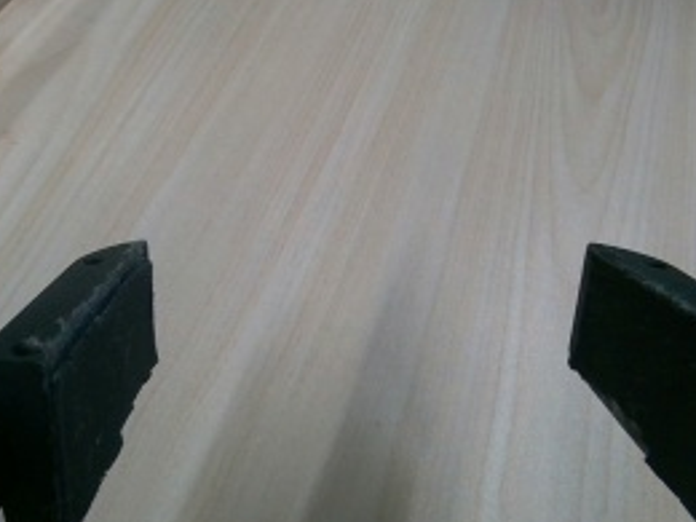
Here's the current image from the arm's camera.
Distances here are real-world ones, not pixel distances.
Distance (the spot at pixel (178,472), the spot at pixel (582,145)): 0.161 m
true distance the spot at pixel (325,145) to the spot at pixel (218,145): 0.033 m
distance camera to the spot at pixel (218,188): 0.164 m
